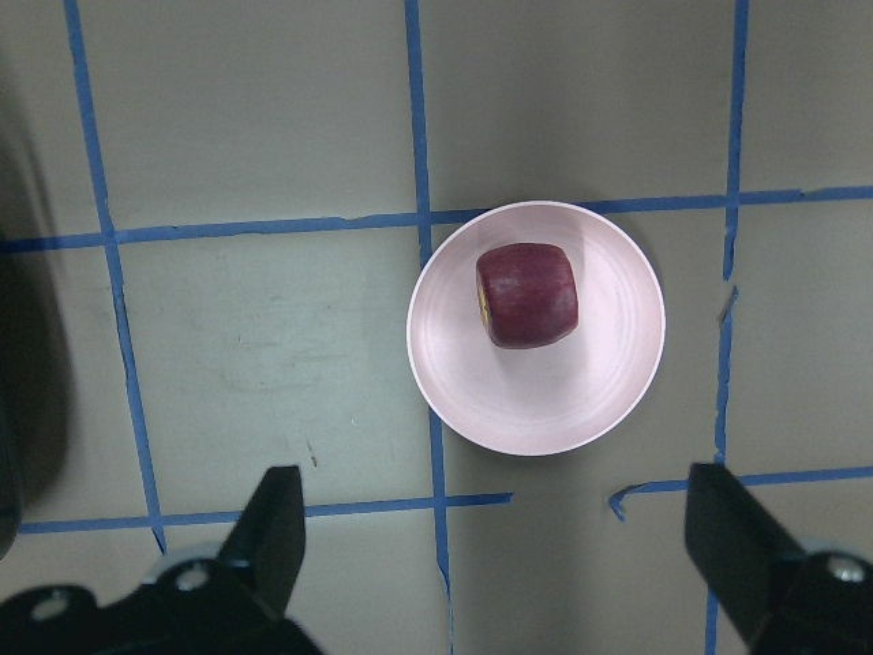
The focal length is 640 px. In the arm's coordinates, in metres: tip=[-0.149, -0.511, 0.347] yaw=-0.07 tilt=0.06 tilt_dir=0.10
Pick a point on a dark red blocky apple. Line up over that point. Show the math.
Dark red blocky apple: pixel (525, 294)
Where the gripper would land: (448, 289)
Offset right in the image: about 0.049 m
Offset up in the image: about 0.005 m
Image right, in the arm's axes = (cos(yaw), sin(yaw)) = (cos(-0.07), sin(-0.07)) = (0.998, -0.070)
Image up, in the arm's axes = (-sin(yaw), cos(yaw)) = (0.070, 0.998)
Move = offset right * image right + offset up * image up = 0.049 * (0.998, -0.070) + 0.005 * (0.070, 0.998) = (0.049, 0.002) m
New position = tip + move = (-0.149, -0.511) + (0.049, 0.002) = (-0.100, -0.509) m
Distance to move = sqrt(0.049^2 + 0.002^2) = 0.049 m
Lined up to begin with (within 0.02 m)? 0.049 >= 0.02, so no
